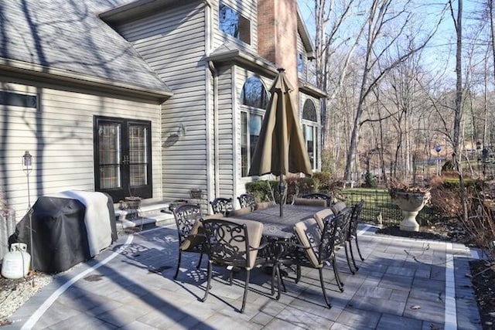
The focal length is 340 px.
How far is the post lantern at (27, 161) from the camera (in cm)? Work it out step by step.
Edge pixels: (27, 150), (27, 173)
Physical size ~ 38.1 cm
Size in the image = 173 - 150 = 23 px
Depth = focal length * physical size / size in the image = 340 * 38.1 / 23 = 563.2 cm
